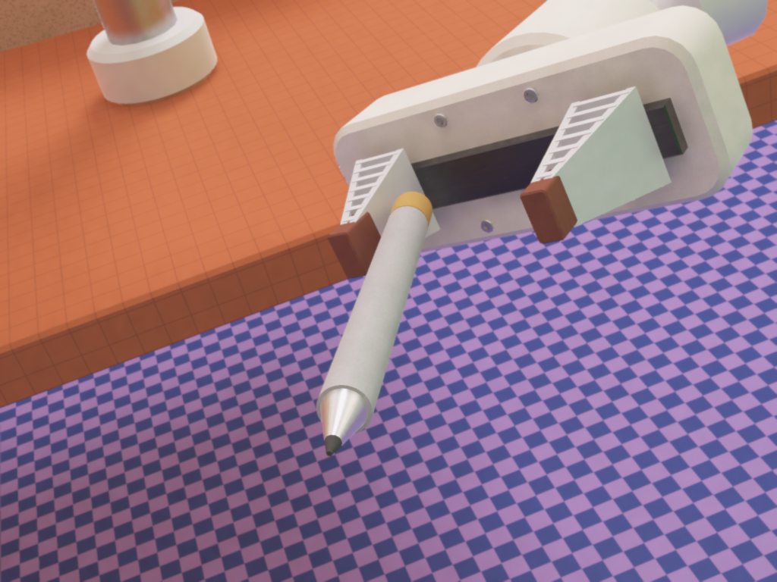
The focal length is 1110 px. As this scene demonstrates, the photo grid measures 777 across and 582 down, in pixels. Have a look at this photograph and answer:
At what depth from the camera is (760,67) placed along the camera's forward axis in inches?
21.14

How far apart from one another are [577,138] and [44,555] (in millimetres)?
1500

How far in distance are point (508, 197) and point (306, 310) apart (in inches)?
64.87

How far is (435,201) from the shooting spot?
0.369 metres

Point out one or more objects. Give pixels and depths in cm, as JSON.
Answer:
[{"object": "marker", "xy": [373, 324], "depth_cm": 26.7}]

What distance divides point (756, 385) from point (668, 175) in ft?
4.405

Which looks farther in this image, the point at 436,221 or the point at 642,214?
the point at 642,214

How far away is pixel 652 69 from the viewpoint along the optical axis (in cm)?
31.3

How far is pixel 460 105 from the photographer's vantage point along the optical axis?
352 mm

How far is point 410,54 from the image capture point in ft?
2.130

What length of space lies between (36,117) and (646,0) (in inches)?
17.49

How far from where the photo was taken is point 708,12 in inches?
17.40

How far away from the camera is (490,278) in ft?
6.380

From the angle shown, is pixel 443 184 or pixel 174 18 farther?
pixel 174 18

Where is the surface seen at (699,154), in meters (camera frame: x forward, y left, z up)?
(0.320, -0.090, 0.039)

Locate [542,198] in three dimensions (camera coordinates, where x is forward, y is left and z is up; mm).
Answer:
(293, -41, 24)

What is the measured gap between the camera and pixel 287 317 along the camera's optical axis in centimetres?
199.1

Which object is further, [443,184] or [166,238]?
[166,238]
